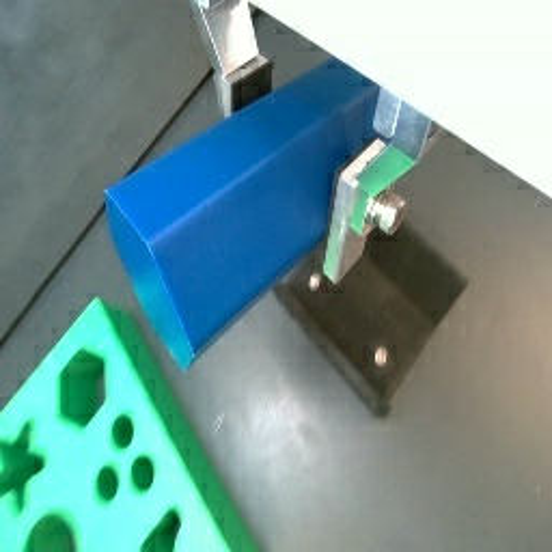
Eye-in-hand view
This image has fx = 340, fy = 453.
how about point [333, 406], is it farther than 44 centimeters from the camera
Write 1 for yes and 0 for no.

0

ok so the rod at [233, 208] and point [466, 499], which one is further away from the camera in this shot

I'd go with point [466, 499].

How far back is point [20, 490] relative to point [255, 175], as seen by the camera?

Looks like 18.8 centimeters.

